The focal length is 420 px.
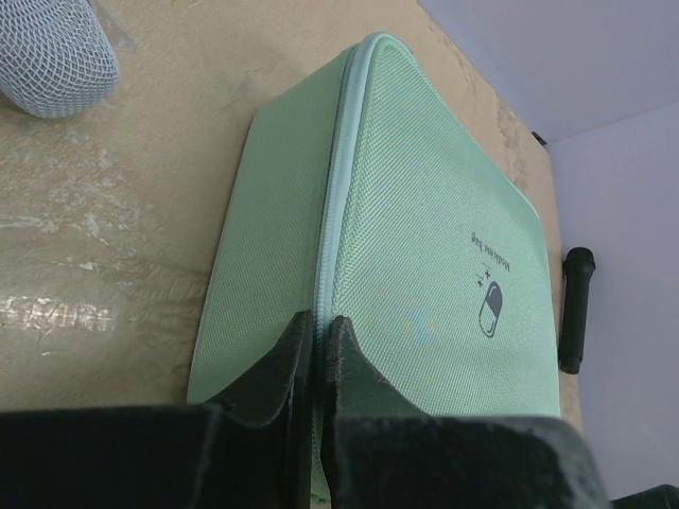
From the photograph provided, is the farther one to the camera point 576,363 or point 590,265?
point 590,265

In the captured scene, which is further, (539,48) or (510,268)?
(539,48)

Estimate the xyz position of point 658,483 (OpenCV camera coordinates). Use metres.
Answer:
(0.461, 0.333, 0.606)

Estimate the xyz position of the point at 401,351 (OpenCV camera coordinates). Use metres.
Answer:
(0.023, 0.039, 0.172)

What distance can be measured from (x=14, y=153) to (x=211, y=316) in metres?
0.102

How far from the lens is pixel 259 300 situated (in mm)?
168

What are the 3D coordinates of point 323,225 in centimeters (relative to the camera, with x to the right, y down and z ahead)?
(-0.9, -1.2, 15.4)

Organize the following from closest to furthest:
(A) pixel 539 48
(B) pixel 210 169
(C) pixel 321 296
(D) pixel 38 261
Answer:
(C) pixel 321 296 < (D) pixel 38 261 < (B) pixel 210 169 < (A) pixel 539 48

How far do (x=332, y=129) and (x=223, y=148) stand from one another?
92 mm

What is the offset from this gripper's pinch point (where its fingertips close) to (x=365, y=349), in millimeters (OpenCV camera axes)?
(15, 10, 7)

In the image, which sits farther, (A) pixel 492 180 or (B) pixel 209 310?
(A) pixel 492 180

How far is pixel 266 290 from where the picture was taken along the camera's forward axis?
167 mm

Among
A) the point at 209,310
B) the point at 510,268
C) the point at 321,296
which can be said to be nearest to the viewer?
the point at 321,296

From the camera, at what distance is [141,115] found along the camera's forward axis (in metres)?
0.204

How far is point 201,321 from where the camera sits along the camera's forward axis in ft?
0.649

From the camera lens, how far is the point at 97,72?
153mm

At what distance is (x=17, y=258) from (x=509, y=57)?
644 mm

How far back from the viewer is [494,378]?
229 mm

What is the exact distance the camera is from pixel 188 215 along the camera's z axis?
8.45 inches

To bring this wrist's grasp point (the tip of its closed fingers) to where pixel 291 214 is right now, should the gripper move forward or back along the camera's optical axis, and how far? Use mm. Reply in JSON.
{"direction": "forward", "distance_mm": 25}

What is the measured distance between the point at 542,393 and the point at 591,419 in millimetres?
510

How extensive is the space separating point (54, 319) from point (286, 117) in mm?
136

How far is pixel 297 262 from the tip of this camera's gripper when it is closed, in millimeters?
27

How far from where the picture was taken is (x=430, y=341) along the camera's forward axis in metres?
0.188

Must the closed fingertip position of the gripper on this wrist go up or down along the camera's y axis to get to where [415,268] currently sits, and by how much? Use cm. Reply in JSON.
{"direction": "up", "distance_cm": 1.9}

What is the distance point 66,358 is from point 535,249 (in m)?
0.297

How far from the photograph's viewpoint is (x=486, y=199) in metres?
0.258
